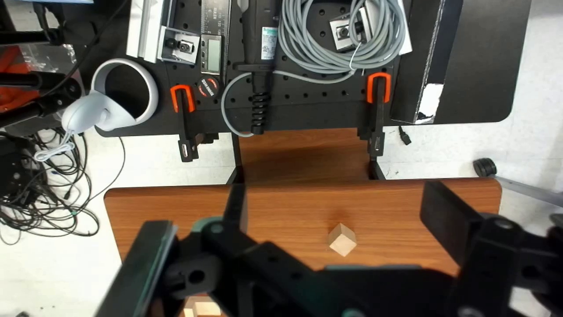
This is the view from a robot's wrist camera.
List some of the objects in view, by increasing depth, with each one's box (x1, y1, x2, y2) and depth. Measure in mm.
metal bracket: [329, 1, 377, 52]; 402 mm
black power tool: [235, 0, 282, 134]; 409 mm
coiled gray cable: [278, 0, 406, 74]; 411 mm
orange black clamp: [367, 72, 391, 104]; 435 mm
metal bracket: [157, 26, 200, 65]; 447 mm
wooden cube: [328, 223, 357, 257]; 462 mm
orange black clamp: [170, 85, 195, 113]; 477 mm
black rubber foot: [473, 158, 497, 177]; 1138 mm
tangled black cable: [0, 128, 125, 245]; 1467 mm

